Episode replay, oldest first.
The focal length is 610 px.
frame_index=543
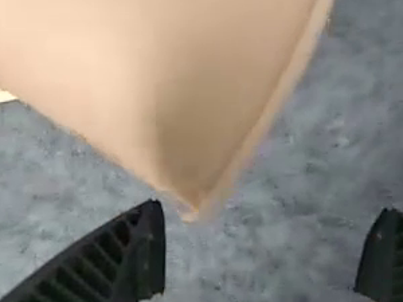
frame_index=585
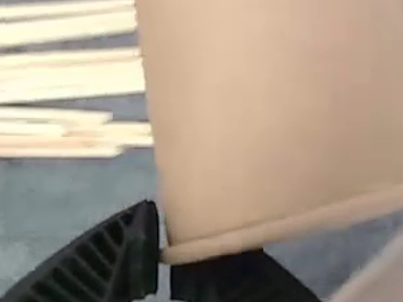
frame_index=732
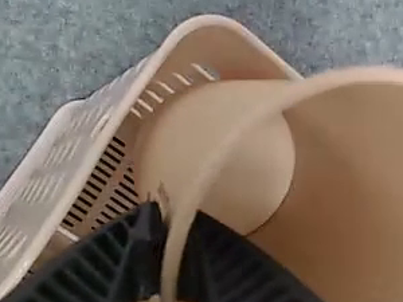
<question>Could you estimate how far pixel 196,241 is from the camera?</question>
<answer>Pixel 196,241 sits 4.8 in from the camera.</answer>
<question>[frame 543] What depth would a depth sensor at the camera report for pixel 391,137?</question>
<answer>Pixel 391,137 has a depth from the camera of 7.7 in.</answer>
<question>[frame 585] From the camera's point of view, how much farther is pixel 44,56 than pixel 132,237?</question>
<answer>The depth gap between pixel 132,237 and the farther pixel 44,56 is 7.3 in.</answer>
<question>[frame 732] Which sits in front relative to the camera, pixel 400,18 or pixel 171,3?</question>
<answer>Comparing how far pixel 400,18 and pixel 171,3 are from the camera, the nearer is pixel 171,3.</answer>
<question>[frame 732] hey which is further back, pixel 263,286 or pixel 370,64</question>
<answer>Out of pixel 263,286 and pixel 370,64, the one further from the camera is pixel 370,64.</answer>
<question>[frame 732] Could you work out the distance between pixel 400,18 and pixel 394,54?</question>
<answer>The distance of pixel 400,18 from pixel 394,54 is about 1.1 in.</answer>
